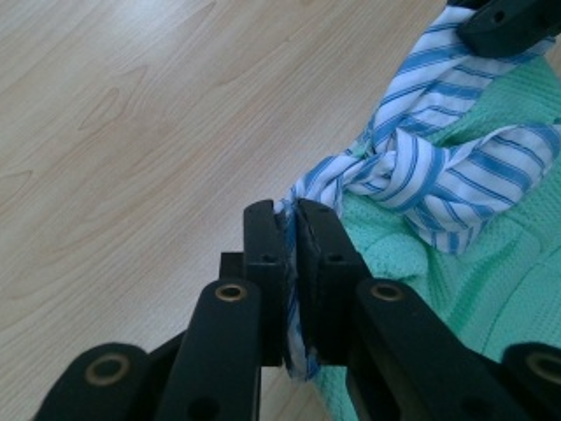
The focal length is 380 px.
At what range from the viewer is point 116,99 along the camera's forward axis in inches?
9.03

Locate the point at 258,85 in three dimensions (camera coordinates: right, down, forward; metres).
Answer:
(-0.014, -0.079, 0.239)

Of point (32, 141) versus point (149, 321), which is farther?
point (32, 141)

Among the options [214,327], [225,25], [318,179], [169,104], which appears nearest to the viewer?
[214,327]

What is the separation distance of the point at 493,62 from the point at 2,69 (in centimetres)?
27.8

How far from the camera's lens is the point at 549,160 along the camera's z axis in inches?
4.03

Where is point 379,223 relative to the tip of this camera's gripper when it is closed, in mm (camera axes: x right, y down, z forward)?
(29, -3, 2)

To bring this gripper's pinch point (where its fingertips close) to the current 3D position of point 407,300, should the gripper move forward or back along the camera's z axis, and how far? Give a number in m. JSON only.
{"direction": "back", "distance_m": 0.044}

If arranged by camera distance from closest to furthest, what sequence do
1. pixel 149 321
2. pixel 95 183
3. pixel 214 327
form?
pixel 214 327 < pixel 149 321 < pixel 95 183

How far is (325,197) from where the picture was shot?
0.098 meters

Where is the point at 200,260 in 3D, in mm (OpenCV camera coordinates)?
(-42, 26, 195)

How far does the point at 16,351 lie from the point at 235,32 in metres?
0.228

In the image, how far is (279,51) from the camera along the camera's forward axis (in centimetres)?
25.0

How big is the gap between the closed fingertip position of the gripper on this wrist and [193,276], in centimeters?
9.4

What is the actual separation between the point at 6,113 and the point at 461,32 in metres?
0.250

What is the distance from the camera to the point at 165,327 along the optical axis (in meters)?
0.182

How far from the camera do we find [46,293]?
183 mm

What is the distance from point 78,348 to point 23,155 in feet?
0.392

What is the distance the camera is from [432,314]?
0.215ft

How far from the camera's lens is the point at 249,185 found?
213 mm

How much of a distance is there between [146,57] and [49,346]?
183 mm

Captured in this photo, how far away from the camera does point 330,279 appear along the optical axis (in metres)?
0.075

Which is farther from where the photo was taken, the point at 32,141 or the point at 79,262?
the point at 32,141

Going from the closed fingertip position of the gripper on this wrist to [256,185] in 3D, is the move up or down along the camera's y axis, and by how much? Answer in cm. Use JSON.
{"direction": "up", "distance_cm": 2.1}

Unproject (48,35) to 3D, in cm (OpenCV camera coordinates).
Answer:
(-16.1, -12.1, 24.6)

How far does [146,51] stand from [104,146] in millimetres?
75
